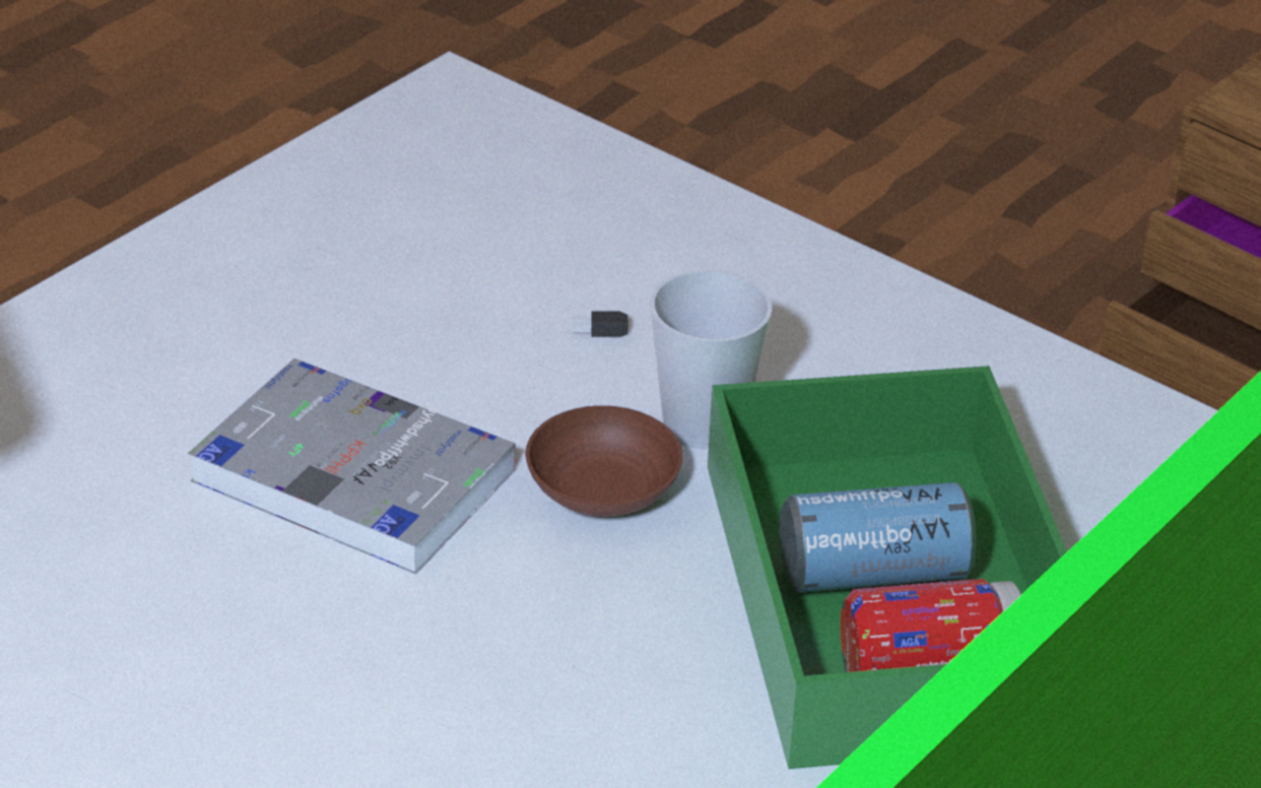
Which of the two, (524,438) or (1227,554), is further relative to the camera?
(524,438)

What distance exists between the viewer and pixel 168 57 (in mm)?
4040

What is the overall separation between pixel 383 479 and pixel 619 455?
0.174m

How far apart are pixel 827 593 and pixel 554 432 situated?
0.777 feet

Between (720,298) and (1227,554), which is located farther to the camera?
(720,298)

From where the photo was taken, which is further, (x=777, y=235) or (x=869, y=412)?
(x=777, y=235)

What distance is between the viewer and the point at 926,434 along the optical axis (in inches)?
75.52

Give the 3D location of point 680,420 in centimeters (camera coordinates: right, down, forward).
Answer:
(3.6, 1.9, 191.7)

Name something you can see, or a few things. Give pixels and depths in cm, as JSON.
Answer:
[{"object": "can", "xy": [877, 537], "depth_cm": 177.1}, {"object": "plug", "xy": [602, 324], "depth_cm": 202.5}]

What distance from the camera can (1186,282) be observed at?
121.95 inches

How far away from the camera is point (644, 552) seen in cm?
184.1

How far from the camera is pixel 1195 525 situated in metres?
1.058

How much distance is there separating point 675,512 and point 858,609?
0.216 m

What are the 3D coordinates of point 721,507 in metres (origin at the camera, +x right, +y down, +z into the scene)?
(0.064, 0.079, 1.864)

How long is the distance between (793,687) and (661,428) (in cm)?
30.9

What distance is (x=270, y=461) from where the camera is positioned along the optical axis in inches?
73.45

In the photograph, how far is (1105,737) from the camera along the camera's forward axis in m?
1.081

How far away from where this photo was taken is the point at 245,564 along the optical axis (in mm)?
1819
